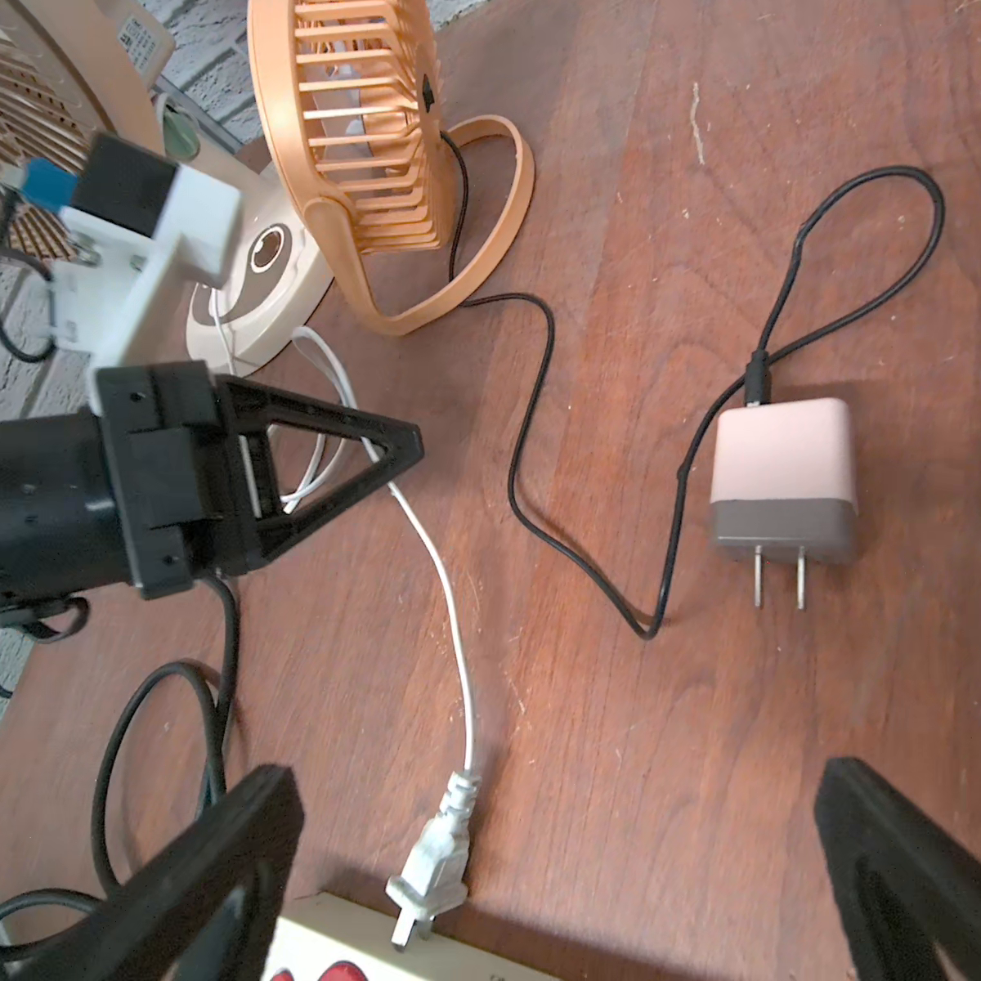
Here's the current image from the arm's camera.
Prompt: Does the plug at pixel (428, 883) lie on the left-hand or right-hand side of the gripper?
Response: left

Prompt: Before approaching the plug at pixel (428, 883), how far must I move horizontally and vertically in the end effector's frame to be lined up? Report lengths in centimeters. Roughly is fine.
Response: left by 5 centimeters, down by 12 centimeters

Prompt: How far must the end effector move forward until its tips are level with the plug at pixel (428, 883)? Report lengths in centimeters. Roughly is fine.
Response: about 6 centimeters

